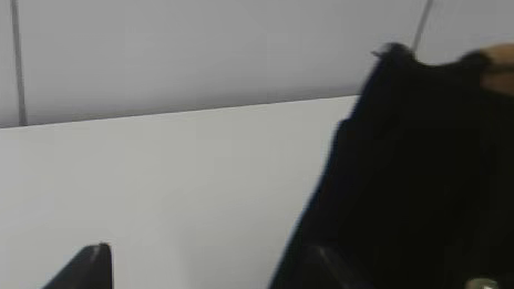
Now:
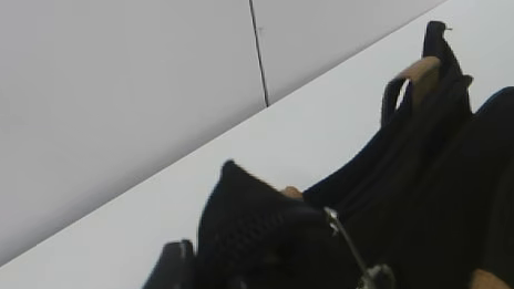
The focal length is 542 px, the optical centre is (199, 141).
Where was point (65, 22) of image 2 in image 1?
out of view
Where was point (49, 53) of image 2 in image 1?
out of view
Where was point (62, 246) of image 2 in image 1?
[156, 131]
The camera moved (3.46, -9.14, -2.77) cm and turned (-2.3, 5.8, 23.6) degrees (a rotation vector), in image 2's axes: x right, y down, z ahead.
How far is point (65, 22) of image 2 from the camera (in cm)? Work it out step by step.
Same point in image 1: out of view, so can't triangulate
Depth by eye ≈ 44.8 cm
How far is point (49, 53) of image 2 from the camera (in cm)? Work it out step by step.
Same point in image 1: out of view, so can't triangulate
Depth by eye ≈ 45.0 cm
